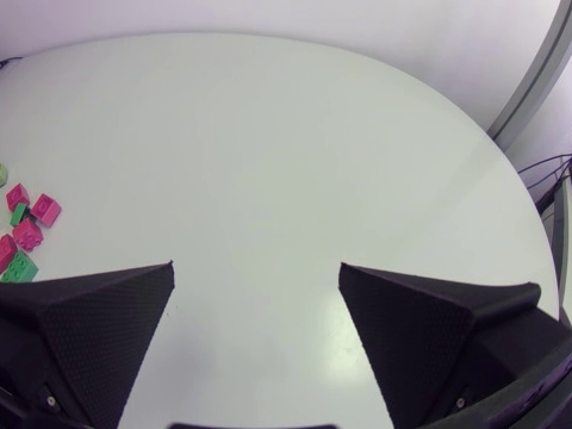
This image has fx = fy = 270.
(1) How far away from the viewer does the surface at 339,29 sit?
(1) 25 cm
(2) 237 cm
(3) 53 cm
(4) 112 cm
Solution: (3)
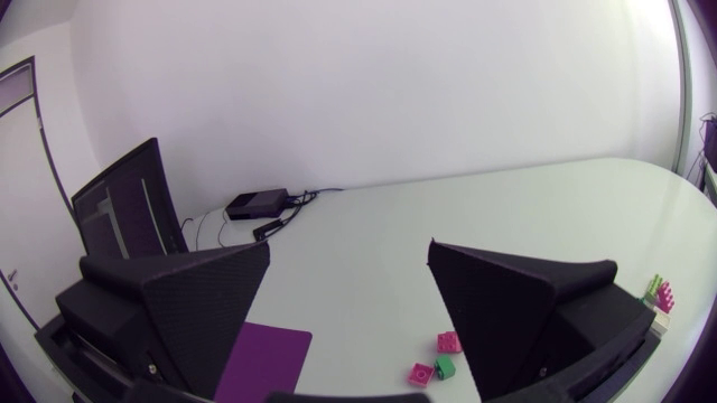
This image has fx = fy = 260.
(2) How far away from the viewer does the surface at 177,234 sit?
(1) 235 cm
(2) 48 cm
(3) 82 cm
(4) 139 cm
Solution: (2)
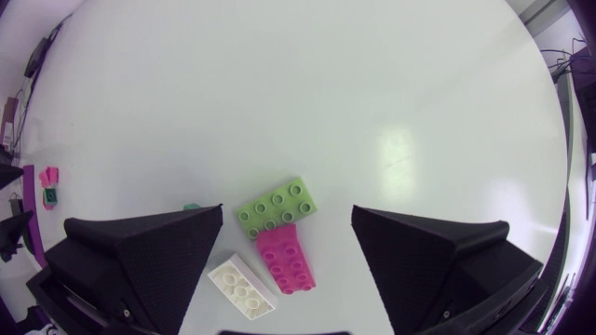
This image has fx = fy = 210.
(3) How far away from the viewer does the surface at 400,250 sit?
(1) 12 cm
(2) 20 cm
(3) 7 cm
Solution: (3)
